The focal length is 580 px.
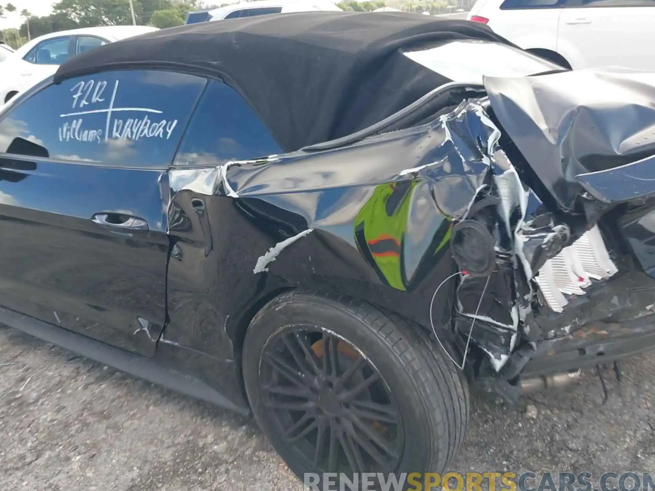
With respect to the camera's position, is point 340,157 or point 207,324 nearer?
point 340,157

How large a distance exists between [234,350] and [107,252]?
73cm

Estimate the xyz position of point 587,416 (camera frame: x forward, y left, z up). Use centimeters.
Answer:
(247, -109, -72)

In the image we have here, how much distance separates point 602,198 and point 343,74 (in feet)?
3.46

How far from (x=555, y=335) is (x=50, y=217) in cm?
218

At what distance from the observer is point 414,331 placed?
1.83 metres

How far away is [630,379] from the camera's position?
2657mm

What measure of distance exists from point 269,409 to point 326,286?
58 cm

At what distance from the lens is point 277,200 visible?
1936mm

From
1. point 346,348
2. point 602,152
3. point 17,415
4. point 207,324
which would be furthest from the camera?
point 17,415

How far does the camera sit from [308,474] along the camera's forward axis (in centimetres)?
213

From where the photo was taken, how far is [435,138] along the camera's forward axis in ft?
5.63

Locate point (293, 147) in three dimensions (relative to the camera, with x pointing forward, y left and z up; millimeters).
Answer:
(2144, 126, 363)

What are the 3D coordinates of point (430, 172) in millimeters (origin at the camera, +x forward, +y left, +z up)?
(1667, -296, 210)

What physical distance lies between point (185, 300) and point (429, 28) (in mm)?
1606

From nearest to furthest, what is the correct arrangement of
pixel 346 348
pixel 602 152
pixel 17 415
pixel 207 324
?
pixel 602 152 → pixel 346 348 → pixel 207 324 → pixel 17 415

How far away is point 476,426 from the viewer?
8.02ft

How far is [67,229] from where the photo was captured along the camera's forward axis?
258 centimetres

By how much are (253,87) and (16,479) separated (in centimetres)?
184

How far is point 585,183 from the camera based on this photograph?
1544mm

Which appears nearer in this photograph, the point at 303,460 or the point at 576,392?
the point at 303,460

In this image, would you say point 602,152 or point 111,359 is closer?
point 602,152

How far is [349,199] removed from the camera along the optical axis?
1.80m
